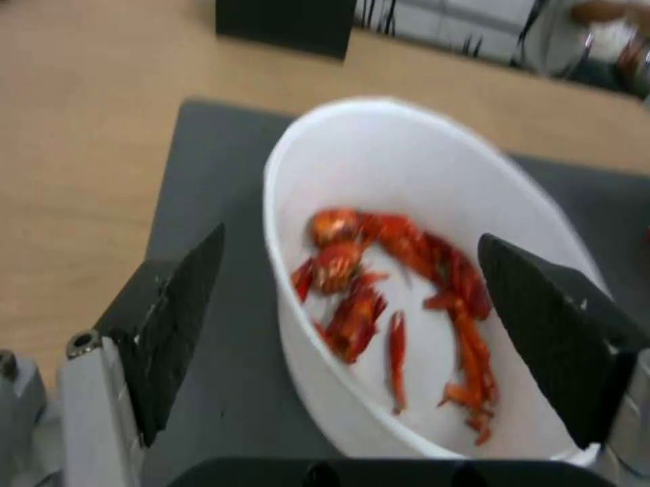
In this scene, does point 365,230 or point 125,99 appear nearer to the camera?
point 365,230

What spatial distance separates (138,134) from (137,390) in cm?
34.0

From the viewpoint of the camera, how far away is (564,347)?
8.5 cm

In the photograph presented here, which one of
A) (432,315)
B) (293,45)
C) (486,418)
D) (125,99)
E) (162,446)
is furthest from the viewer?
(293,45)

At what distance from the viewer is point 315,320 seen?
0.857 feet

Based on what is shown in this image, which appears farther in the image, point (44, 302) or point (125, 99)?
point (125, 99)

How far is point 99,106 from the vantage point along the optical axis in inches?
14.34

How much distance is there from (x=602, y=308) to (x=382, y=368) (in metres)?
0.187

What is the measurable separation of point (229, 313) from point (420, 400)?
15.8cm

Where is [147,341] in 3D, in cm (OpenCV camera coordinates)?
(-4.3, 1.8, 7.9)

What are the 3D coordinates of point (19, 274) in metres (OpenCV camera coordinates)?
(-0.229, 0.017, 0.245)

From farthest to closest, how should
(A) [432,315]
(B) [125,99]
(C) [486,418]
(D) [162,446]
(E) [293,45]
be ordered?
(E) [293,45], (B) [125,99], (A) [432,315], (C) [486,418], (D) [162,446]

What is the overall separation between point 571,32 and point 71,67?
87.44 inches

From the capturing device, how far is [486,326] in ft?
0.924

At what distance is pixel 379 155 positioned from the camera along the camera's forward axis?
1.008ft

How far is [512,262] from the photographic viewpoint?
0.105 metres

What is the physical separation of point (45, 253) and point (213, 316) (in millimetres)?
139

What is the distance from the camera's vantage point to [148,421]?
0.080 meters

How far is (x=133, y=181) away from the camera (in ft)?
1.045

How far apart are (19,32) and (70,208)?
0.256 metres

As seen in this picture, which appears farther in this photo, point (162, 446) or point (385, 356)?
point (385, 356)

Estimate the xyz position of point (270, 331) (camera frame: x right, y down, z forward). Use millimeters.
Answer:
(-43, 53, 266)

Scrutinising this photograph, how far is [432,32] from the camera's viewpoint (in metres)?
2.948
